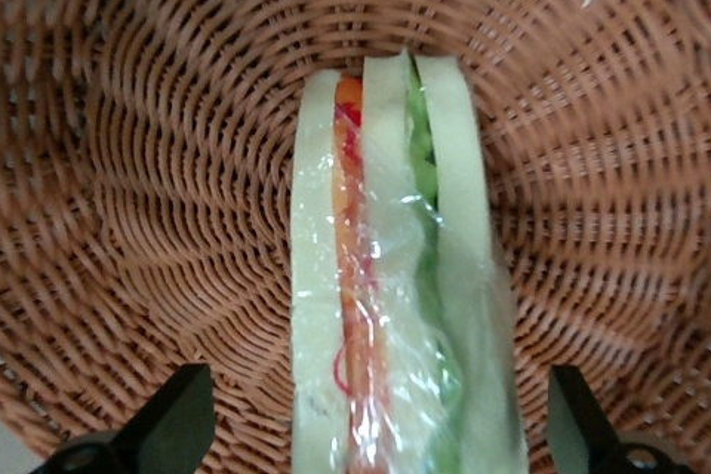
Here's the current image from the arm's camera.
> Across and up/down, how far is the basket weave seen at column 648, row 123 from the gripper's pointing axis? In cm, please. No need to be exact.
Right: 8 cm, up: 7 cm.
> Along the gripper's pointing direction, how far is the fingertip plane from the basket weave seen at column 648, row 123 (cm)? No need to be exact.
2 cm.
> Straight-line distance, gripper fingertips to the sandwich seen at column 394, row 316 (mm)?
43 mm.
